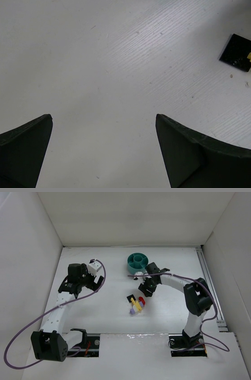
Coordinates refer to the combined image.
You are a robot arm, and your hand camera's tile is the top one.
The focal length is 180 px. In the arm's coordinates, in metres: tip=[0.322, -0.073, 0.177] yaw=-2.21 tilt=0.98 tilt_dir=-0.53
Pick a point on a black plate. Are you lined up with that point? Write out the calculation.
Black plate: pixel (237, 53)
Going straight down, the gripper lands at: (120, 115)
Error right in the picture ~ 0.193 m
Error up in the picture ~ 0.100 m
Picture right, in the arm's axes = (cos(yaw), sin(yaw)) = (cos(-2.21), sin(-2.21)) = (-0.597, -0.803)
Picture up, in the arm's axes = (-sin(yaw), cos(yaw)) = (0.803, -0.597)
Move = error right * picture right + error up * picture up = 0.193 * (-0.597, -0.803) + 0.100 * (0.803, -0.597) = (-0.035, -0.215) m
Goal = tip + move = (0.322, -0.073) + (-0.035, -0.215) = (0.287, -0.288) m
Length of the move = sqrt((-0.035)**2 + (-0.215)**2) = 0.218 m
Lined up (within 0.02 m)? 0.218 >= 0.02, so no
